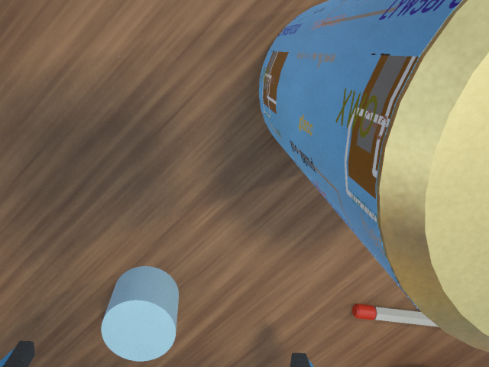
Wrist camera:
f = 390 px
(1) Which is closer to the end-of-arm tool, the pencil or the cylinder at pixel 141,314?
Solution: cylinder
(2) Follow the gripper's pointing line: does it get within 30 mm of pixel 53,309? (yes/no)
Solution: No.
(3) How far must the arm move sideways so the gripper is aligned with the can at pixel 416,147? (in mm) A rough figure will do.
Solution: right 42
(4) fingertips—pixel 225,72 distance? (in mm) A rough figure will do.
Solution: 118
(5) How much up-down offset separates the can at pixel 416,147 from the TCP's approach line in the tool frame? (in mm) A rough figure will do.
Solution: up 104
